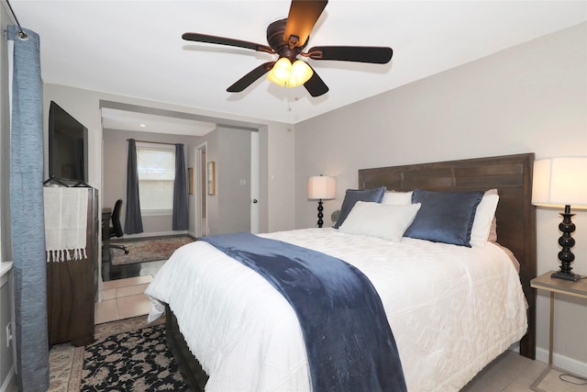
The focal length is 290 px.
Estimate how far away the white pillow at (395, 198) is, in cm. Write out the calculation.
Edges: (382, 197), (412, 198)
True size ≈ 28.5 cm
Apparent size = √((412 − 382)² + (198 − 197)²) = 30 px
Distance = focal length × true size / apparent size = 290 × 28.5 / 30 = 275.5 cm
